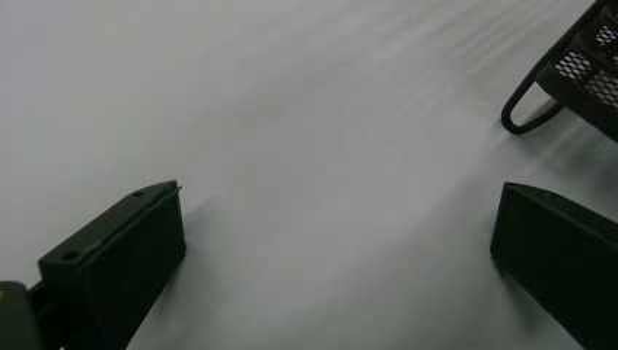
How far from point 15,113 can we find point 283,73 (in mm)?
98

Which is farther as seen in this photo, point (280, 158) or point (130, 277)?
point (280, 158)

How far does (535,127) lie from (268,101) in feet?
0.327

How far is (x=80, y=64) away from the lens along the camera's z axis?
0.408 ft

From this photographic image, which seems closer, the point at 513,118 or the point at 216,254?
the point at 216,254

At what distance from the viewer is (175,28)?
0.441 ft

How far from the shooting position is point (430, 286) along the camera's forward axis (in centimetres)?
9.5

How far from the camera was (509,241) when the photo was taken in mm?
84

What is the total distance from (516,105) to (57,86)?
177mm

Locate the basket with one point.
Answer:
(583,72)

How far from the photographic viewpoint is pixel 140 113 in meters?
0.115

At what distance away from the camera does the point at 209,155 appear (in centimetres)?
10.8

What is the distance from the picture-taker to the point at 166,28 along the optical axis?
0.134m

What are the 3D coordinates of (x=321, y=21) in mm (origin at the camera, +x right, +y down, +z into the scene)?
(5, -68, 138)

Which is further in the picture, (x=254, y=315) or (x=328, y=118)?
(x=328, y=118)

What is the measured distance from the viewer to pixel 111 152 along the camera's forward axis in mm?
109

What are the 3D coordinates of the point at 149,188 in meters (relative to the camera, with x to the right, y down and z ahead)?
(-0.041, 0.003, 0.081)

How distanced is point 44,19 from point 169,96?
7.4 cm
